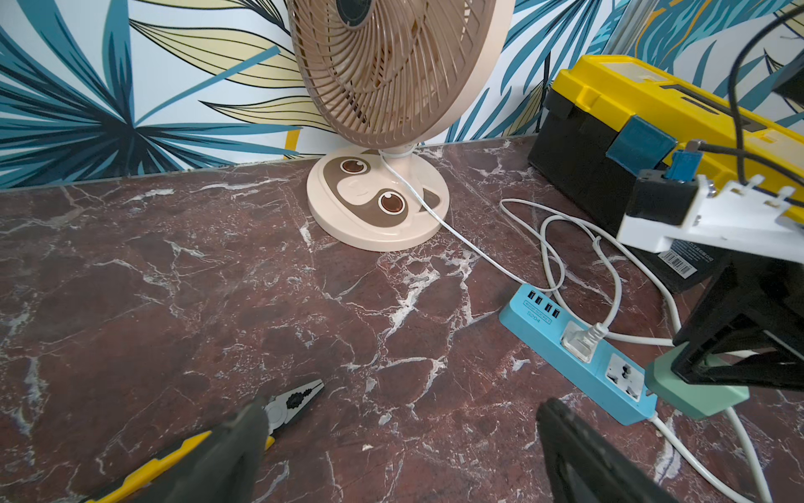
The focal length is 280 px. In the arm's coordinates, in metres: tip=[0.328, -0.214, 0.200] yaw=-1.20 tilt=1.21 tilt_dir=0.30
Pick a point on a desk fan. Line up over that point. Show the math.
Desk fan: at (390, 66)
Spot straight below the gripper: (362, 477)
Gap right in the image ≈ -0.012 m, after correcting for the viewing angle (in raw pixels, the point is right of the landing spot)
Gap up in the image ≈ 0.254 m
Image right, in the arm's axes = (cos(yaw), sin(yaw)) = (cos(-1.20), sin(-1.20)) = (0.362, -0.932)
Image up, in the arm's axes = (-sin(yaw), cos(yaw)) = (0.932, 0.362)
Move = gap right × image right + gap up × image up = -0.012 × (0.362, -0.932) + 0.254 × (0.932, 0.362) = (0.232, 0.103) m
New position = tip + move = (0.328, -0.214) + (0.232, 0.103) = (0.560, -0.111) m
Length of the move = √(0.232² + 0.103²) = 0.254 m
Already lined up (within 0.02 m)? 0.254 ≥ 0.02, so no
